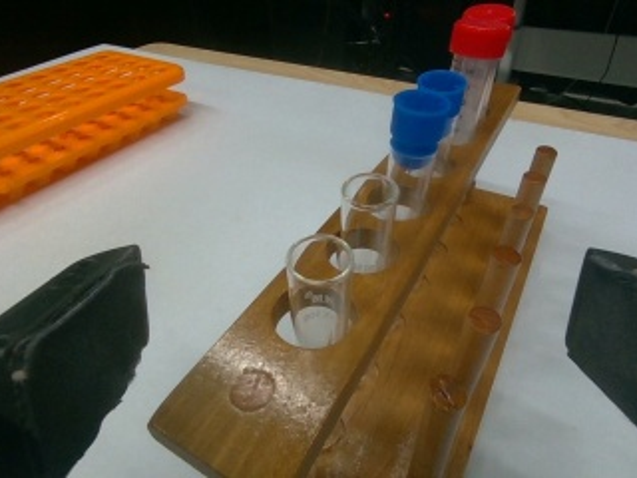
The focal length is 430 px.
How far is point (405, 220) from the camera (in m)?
0.145
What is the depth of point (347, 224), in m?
0.119
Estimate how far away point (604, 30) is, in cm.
154.0
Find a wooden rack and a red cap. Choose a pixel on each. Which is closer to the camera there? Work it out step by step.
Wooden rack: pixel (279, 411), depth ≈ 9.4 cm
Red cap: pixel (480, 36), depth ≈ 15.7 cm
Comparison: 9.4 < 15.7
Closer: wooden rack
